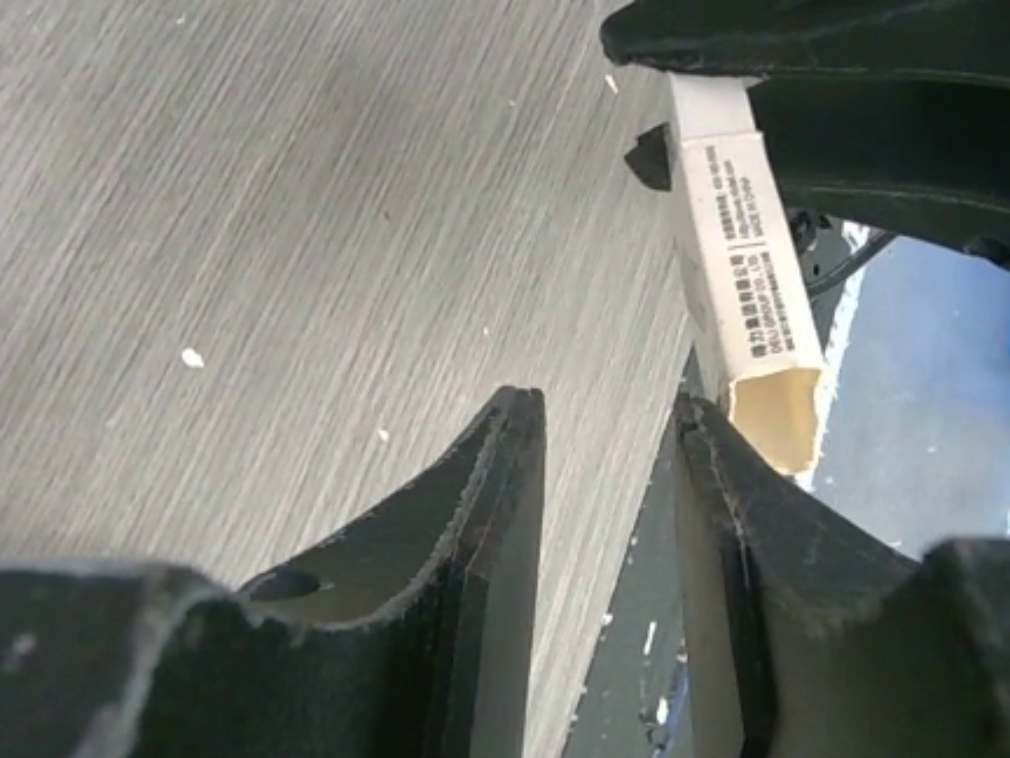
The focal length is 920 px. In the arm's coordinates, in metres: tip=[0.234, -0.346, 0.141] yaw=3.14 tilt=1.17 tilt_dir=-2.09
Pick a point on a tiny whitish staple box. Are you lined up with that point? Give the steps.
Tiny whitish staple box: pixel (761, 361)
Spot straight below the gripper: (225, 385)
Gap right in the image: about 0.005 m
Gap up in the image: about 0.008 m
Image right, in the arm's axes = (cos(yaw), sin(yaw)) = (cos(3.14), sin(3.14)) = (-1.000, 0.002)
Image up, in the arm's axes = (-sin(yaw), cos(yaw)) = (-0.002, -1.000)
Move = gap right * image right + gap up * image up = 0.005 * (-1.000, 0.002) + 0.008 * (-0.002, -1.000) = (-0.005, -0.008) m
New position = tip + move = (0.234, -0.346) + (-0.005, -0.008) = (0.229, -0.354) m
Distance to move = sqrt((-0.005)^2 + (-0.008)^2) = 0.009 m
Lined up (within 0.02 m)? 0.009 < 0.02, so yes
